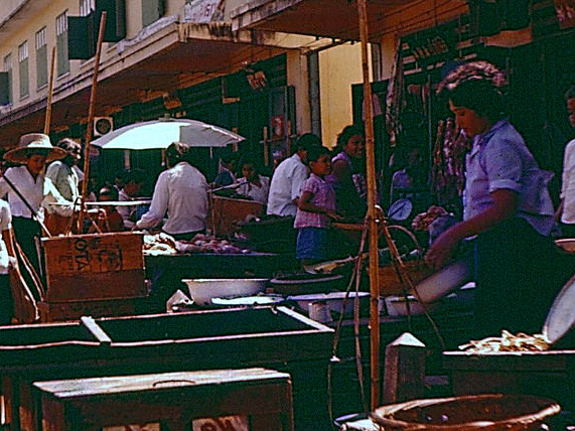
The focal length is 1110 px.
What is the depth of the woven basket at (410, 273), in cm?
658.6
